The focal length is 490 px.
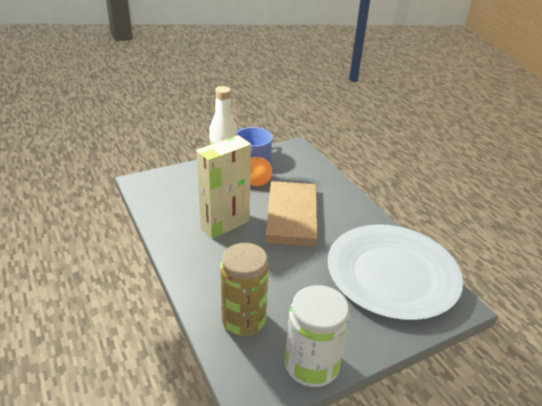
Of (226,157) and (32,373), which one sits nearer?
(226,157)

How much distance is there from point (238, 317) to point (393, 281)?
317 mm

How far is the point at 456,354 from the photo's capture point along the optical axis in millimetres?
1553

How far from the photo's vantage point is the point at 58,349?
59.56 inches

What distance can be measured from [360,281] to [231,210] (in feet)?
0.95

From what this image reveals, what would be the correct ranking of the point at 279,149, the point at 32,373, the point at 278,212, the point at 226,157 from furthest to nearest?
the point at 32,373, the point at 279,149, the point at 278,212, the point at 226,157

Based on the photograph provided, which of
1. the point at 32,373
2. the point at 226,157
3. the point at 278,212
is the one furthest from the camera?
the point at 32,373

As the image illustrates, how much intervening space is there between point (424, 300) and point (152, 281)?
111.7 cm

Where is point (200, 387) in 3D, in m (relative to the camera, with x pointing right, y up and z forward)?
(-0.204, -0.531, 1.428)

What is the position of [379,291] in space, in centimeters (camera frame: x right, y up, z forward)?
(20.0, -16.3, 90.2)

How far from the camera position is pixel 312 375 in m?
0.72

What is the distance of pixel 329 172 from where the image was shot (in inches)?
48.15

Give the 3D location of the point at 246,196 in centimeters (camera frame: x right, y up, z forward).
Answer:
(-5.0, 1.4, 100.9)

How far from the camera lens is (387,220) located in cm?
107.9

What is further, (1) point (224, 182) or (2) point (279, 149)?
(2) point (279, 149)

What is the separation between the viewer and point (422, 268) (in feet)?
3.14

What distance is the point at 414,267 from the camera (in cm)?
95.8

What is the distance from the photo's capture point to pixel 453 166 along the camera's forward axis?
2.46 meters

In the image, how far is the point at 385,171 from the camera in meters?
2.39

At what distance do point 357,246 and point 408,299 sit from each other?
0.501ft

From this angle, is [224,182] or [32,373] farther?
[32,373]

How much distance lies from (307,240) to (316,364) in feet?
1.07

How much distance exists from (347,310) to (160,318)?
1.07 m
